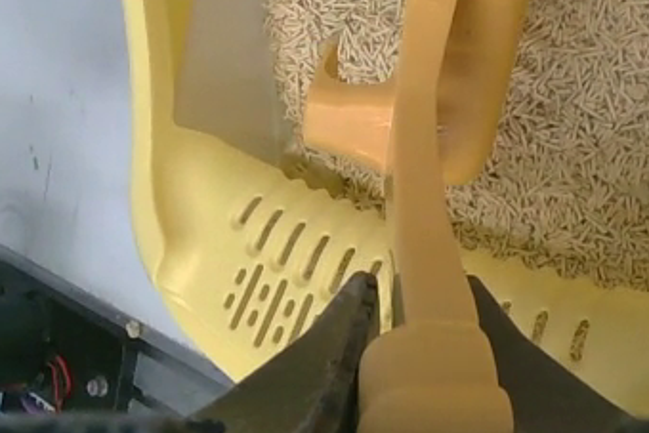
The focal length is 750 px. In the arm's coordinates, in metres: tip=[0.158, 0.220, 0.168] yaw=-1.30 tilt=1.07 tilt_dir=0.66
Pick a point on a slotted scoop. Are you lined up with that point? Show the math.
Slotted scoop: pixel (436, 428)
Spot straight below the gripper: (564, 283)
Error right in the picture: about 0.043 m (measured in the arm's xy plane; from this camera angle, the point appears left of the landing spot)
Error up in the picture: about -0.010 m
Picture right, in the arm's axes = (cos(yaw), sin(yaw)) = (cos(-1.30), sin(-1.30)) = (0.267, -0.964)
Picture up, in the arm's axes = (-sin(yaw), cos(yaw)) = (0.964, 0.267)
Move = error right * picture right + error up * picture up = 0.043 * (0.267, -0.964) + (-0.010) * (0.964, 0.267) = (0.002, -0.044) m
Target = tip + move = (0.158, 0.220) + (0.002, -0.044) = (0.160, 0.176) m
Distance to move = sqrt(0.002^2 + (-0.044)^2) = 0.044 m
Lined up (within 0.02 m)? 0.044 >= 0.02, so no
